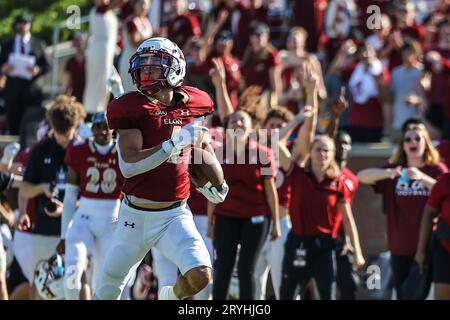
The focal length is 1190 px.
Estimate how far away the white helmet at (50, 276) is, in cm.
935.2
